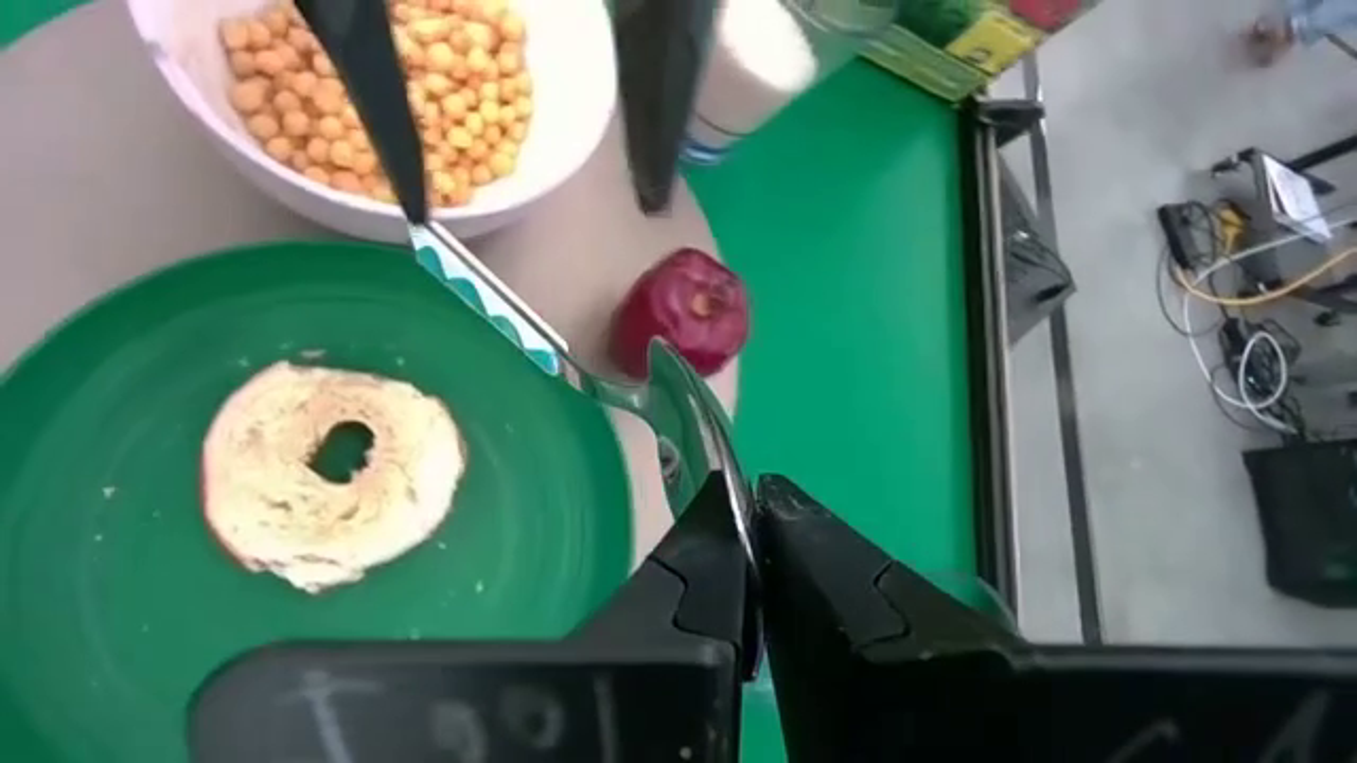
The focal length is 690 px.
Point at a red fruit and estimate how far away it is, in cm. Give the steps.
Location: (685, 306)
Edge pixels: (615, 312), (747, 312)
Apparent size = 747 − 615 = 132 px
True size ≈ 6.5 cm
Distance from the camera = focal length × true size / apparent size = 690 × 6.5 / 132 = 34.0 cm
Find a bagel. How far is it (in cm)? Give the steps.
Location: (308, 528)
Edge pixels: (291, 583), (361, 374)
Apparent size = √((361 − 291)² + (583 − 374)²) = 220 px
True size ≈ 9.1 cm
Distance from the camera = focal length × true size / apparent size = 690 × 9.1 / 220 = 28.5 cm
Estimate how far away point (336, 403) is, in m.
0.30
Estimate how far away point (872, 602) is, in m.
0.07
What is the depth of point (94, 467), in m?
0.27
